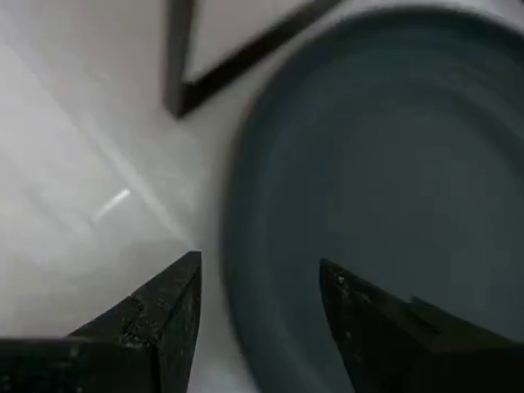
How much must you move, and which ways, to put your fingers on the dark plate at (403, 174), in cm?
right: 7.8; up: 0.7; forward: 7.2
